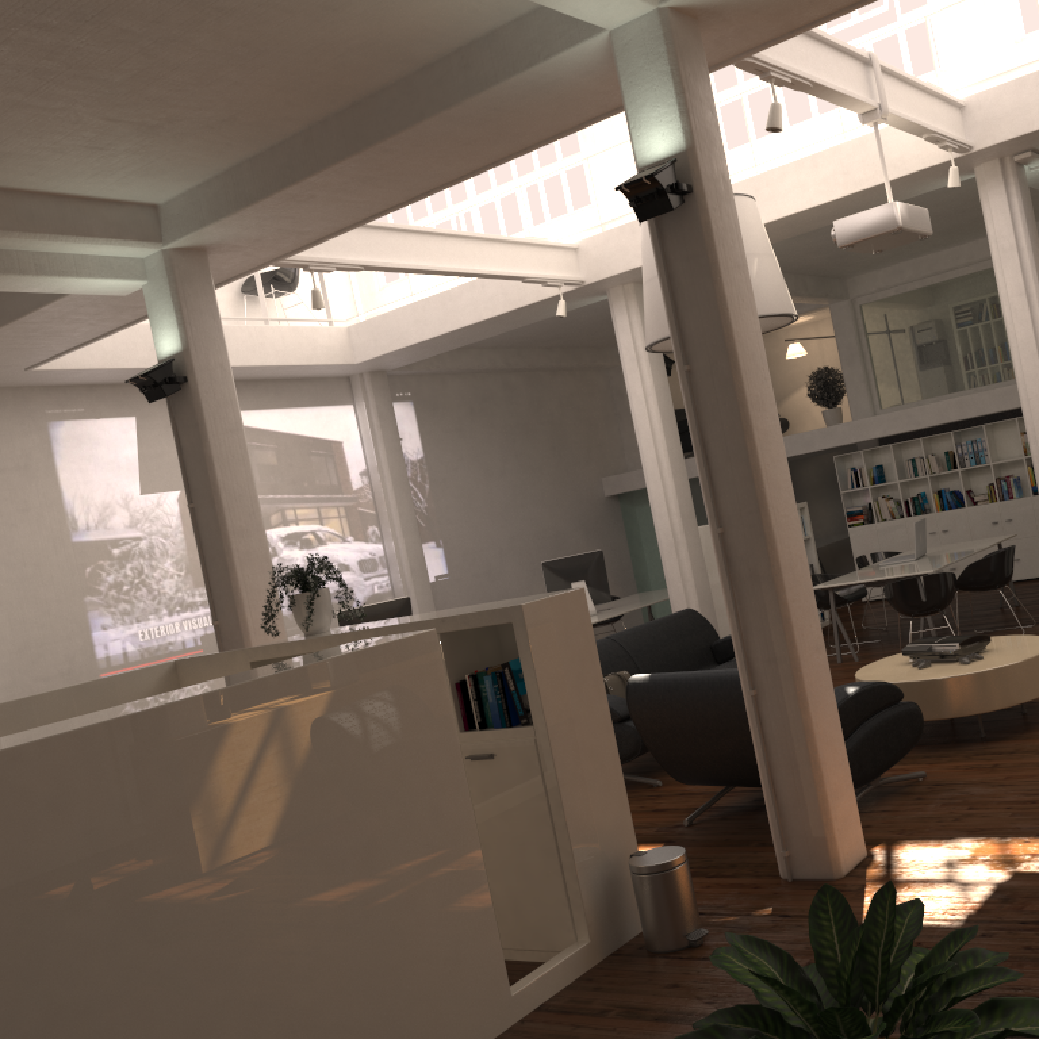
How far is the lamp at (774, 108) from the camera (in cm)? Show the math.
Opposite edges: (772, 81), (772, 133)
Physical size ≈ 35.6 cm
Size in pixels = 133 - 81 = 52 px
Focal length ≈ 1200 px
Depth = focal length × physical size / size in pixels = 1200 × 35.6 / 52 = 821.5 cm
